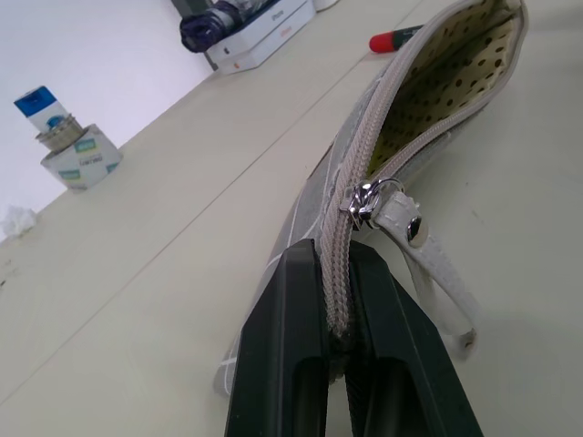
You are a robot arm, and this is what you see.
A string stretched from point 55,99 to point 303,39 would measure 351 millimetres.
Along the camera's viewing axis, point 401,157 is 94 millimetres out.
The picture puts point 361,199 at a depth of 79 millimetres.
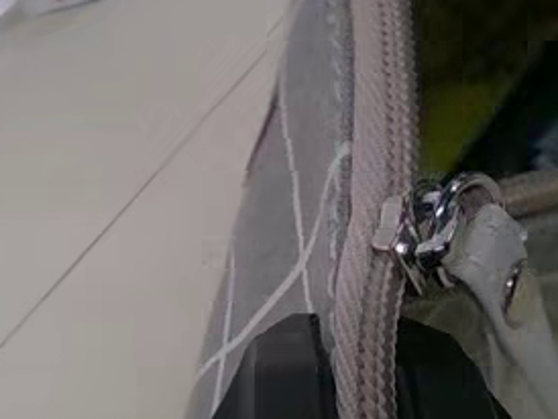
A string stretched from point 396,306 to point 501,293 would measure 12 millimetres.
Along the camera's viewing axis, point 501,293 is 82 millimetres out.
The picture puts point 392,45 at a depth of 90 millimetres.
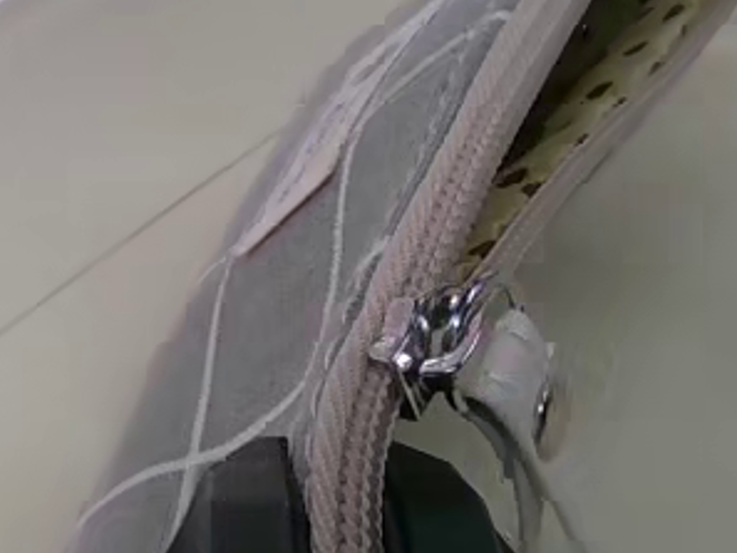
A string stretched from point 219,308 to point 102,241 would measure 161 millimetres.
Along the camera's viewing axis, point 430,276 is 87 millimetres out.
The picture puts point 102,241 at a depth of 297 millimetres.
